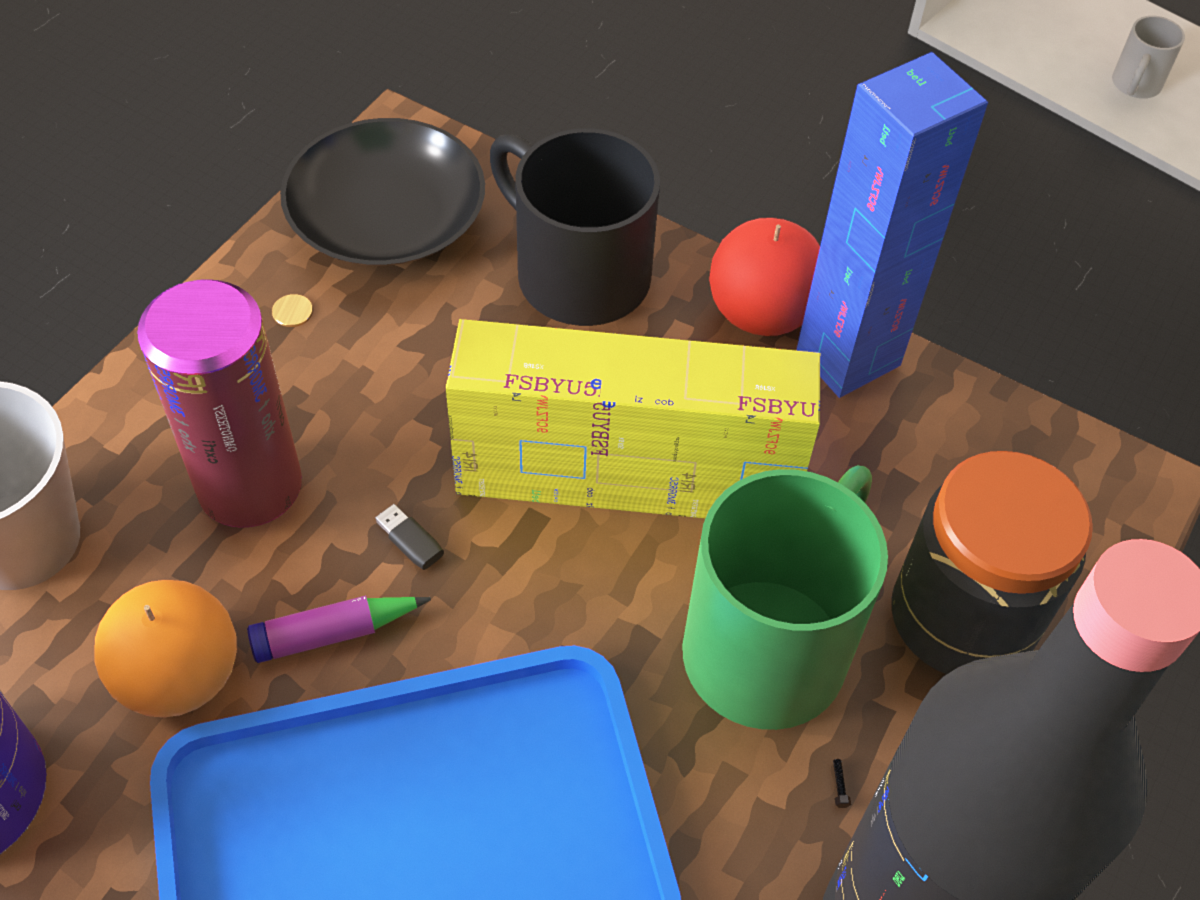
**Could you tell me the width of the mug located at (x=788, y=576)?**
7.6 cm

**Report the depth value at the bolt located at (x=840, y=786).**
64.5 cm

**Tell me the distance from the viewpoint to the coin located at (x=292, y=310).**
79.5 cm

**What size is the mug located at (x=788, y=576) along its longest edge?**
12.3 cm

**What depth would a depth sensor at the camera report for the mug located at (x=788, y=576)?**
69.5 cm

